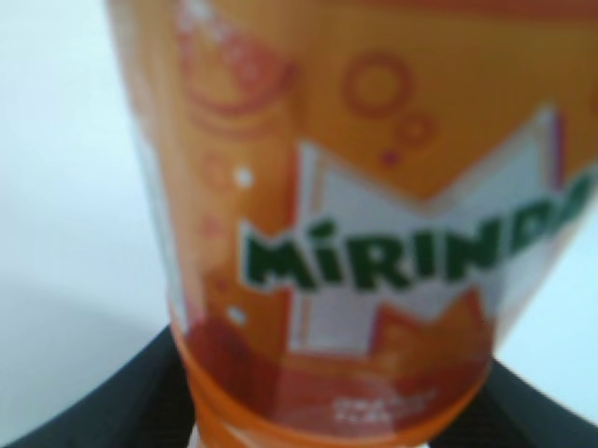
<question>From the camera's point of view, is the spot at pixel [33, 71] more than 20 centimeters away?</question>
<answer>Yes.</answer>
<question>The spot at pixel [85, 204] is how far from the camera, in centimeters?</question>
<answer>22.3</answer>
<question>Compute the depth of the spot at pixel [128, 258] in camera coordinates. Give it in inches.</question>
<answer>8.0</answer>
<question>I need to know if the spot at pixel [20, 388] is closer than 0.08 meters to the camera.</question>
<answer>No.</answer>
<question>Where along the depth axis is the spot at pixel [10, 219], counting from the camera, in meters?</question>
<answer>0.214</answer>
